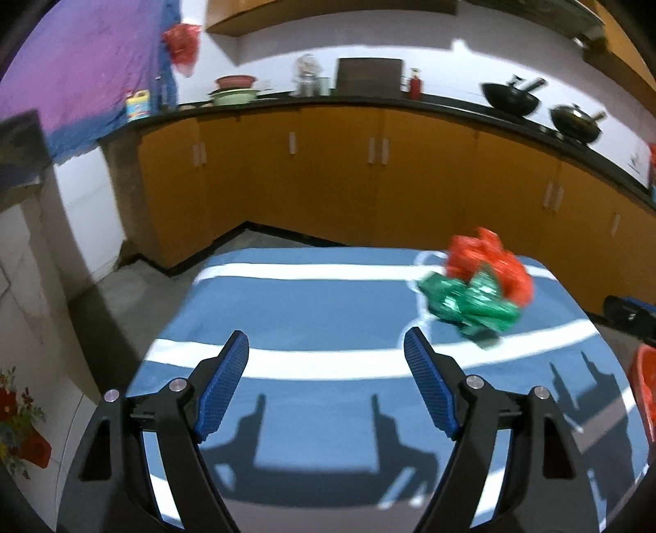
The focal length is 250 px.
- How far away does the surface at <301, 362> sit from the point where this was shot?
- about 20.1 centimetres
- The blue-and-white striped bench @ <320, 299> and the surface at <537, 190>: distance?
- about 99.4 centimetres
- distance the surface at <301, 362> and the surface at <180, 315>
- about 14.6 centimetres
- Based on this photo, what's the distance between the surface at <413, 57> and the surface at <282, 83>?
- about 91.7 centimetres
- Tell me which of the blue-and-white striped bench @ <320, 299> and the surface at <333, 344> is more distant from the lens.
- the blue-and-white striped bench @ <320, 299>
